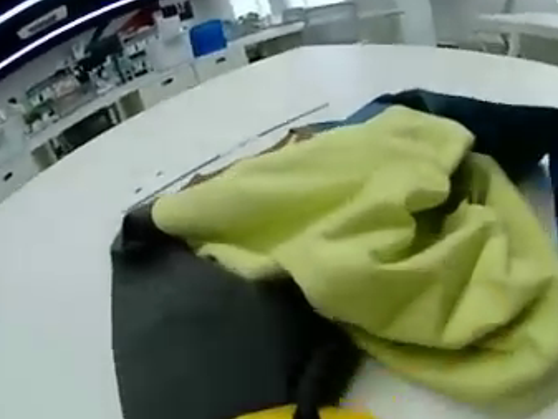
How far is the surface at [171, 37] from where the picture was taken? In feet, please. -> 7.1 feet
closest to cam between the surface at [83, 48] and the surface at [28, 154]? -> The surface at [28, 154]
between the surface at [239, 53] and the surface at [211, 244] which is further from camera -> The surface at [239, 53]
